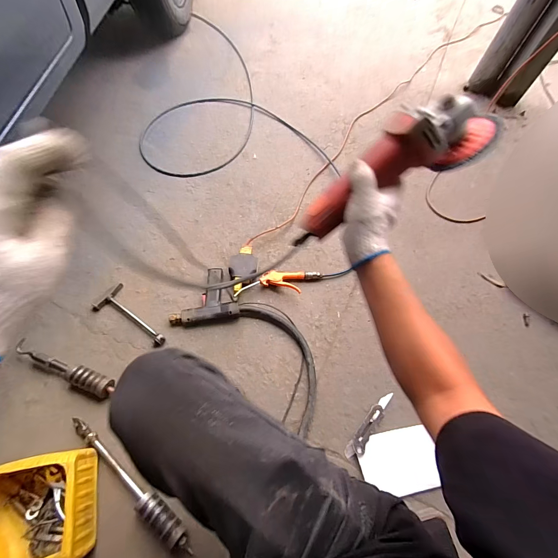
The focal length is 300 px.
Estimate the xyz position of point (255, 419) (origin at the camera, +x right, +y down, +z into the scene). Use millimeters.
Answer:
(-29, 169, 356)

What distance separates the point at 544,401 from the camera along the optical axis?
2.638ft

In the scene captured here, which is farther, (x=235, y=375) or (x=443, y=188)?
(x=443, y=188)

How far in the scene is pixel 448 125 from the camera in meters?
0.364

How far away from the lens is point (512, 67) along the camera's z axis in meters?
1.284

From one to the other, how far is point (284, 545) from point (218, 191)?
3.287ft

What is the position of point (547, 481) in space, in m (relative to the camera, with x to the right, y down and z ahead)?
(0.192, 0.145, 0.211)

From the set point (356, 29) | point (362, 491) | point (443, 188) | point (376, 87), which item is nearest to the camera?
point (362, 491)

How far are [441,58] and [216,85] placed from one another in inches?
47.04

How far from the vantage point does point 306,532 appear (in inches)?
12.69

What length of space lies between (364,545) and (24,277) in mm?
435

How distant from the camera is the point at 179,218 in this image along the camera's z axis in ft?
3.344

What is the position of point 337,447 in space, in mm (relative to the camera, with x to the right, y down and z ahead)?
(146, 422, 738)

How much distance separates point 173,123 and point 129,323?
0.882 metres

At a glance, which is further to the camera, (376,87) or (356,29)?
(356,29)

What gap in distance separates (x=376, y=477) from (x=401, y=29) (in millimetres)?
2169

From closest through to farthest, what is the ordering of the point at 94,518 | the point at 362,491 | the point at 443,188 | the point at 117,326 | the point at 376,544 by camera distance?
1. the point at 376,544
2. the point at 362,491
3. the point at 94,518
4. the point at 117,326
5. the point at 443,188

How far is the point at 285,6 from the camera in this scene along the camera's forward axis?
1721mm

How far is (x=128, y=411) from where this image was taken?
12.25 inches

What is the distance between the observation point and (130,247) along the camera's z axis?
0.956 m

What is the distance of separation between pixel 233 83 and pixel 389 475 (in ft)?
5.289

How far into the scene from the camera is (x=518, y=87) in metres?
1.274

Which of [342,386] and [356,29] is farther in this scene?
[356,29]
